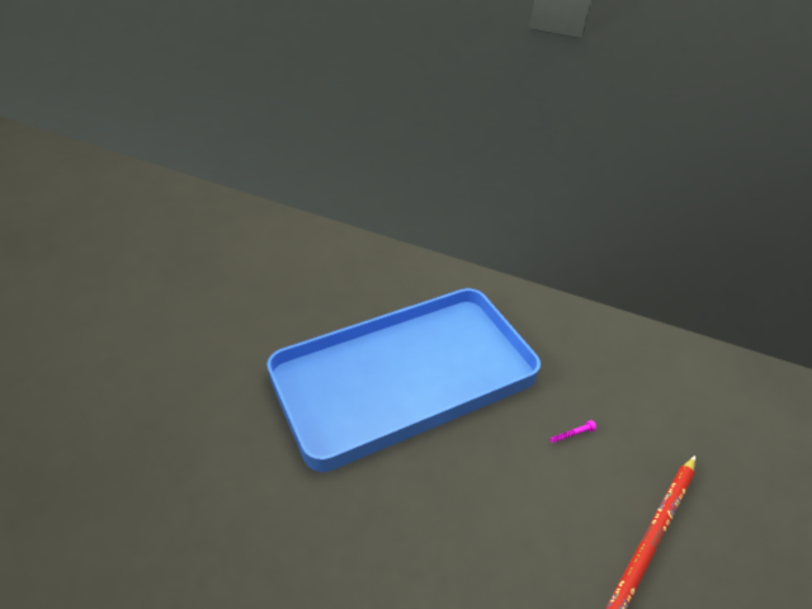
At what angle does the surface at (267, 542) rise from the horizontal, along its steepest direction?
0 deg
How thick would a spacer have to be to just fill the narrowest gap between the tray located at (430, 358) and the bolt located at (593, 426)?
1.4 in
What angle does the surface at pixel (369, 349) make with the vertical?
90 deg
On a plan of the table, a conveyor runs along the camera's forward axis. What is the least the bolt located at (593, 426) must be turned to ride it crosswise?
22 deg
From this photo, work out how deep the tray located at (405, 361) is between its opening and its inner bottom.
0.4 in
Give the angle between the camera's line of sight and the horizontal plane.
44 deg
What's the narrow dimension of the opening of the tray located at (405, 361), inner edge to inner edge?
3.0 in
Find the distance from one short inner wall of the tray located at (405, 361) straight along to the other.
5.6 in
